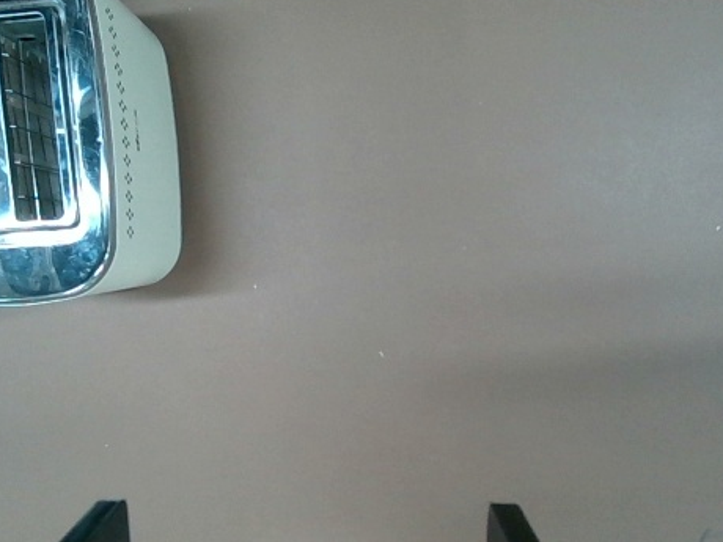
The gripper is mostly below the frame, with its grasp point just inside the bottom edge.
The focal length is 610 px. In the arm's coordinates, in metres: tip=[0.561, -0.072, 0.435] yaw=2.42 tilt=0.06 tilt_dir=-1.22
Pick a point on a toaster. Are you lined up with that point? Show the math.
Toaster: at (32, 99)
Going straight down, the gripper lands at: (358, 345)
Offset right in the picture ≈ -0.231 m
Offset up in the picture ≈ 0.205 m
Picture right, in the arm's axes = (cos(yaw), sin(yaw)) = (cos(2.42), sin(2.42)) = (-0.751, 0.661)
Picture up, in the arm's axes = (-sin(yaw), cos(yaw)) = (-0.661, -0.751)
Move = offset right × picture right + offset up × picture up = -0.231 × (-0.751, 0.661) + 0.205 × (-0.661, -0.751) = (0.038, -0.307) m
Goal = tip + move = (0.561, -0.072) + (0.038, -0.307) = (0.599, -0.379) m
Distance to move = √(0.038² + (-0.307)²) = 0.309 m
Lined up (within 0.02 m)? 0.309 ≥ 0.02, so no
